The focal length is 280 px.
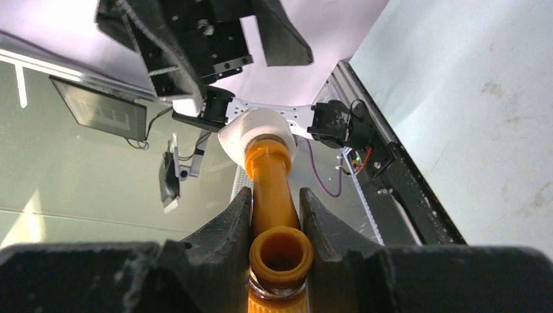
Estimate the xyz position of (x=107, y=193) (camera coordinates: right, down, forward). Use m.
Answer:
(-0.881, 0.190, 1.430)

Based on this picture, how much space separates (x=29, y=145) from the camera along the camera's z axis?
120.8 cm

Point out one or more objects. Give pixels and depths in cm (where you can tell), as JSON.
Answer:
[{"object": "white elbow fitting", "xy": [257, 134], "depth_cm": 17.1}, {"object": "orange water faucet", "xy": [272, 190]}]

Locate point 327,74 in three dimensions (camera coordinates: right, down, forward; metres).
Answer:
(0.152, -0.258, 0.874)

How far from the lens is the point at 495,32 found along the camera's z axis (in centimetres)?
43.1

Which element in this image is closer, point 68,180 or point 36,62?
point 36,62

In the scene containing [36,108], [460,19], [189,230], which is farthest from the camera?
[189,230]

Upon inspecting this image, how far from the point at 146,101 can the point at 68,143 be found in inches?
26.77

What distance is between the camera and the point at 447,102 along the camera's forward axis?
0.48 meters

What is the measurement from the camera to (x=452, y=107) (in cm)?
46.9

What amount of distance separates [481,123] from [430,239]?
0.19 metres

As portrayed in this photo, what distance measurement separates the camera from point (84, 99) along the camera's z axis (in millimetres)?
706

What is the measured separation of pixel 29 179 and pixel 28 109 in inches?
15.05

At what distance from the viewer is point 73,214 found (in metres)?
1.46

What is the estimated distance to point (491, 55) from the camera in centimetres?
42.8

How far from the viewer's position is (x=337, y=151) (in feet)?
2.41

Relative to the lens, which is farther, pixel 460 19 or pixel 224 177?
pixel 224 177

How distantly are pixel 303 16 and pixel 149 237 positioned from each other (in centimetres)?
149.0
